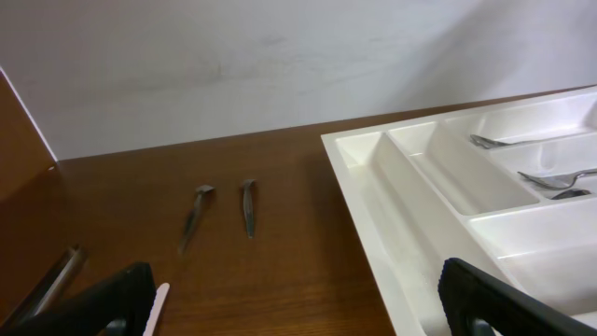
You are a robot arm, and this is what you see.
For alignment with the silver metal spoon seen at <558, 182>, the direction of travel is right.
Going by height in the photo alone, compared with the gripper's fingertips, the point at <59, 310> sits lower.
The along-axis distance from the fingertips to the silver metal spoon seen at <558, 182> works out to 0.24 metres.
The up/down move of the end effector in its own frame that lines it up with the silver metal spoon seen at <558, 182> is 0.10 metres down.
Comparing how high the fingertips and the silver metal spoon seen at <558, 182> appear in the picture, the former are lower.
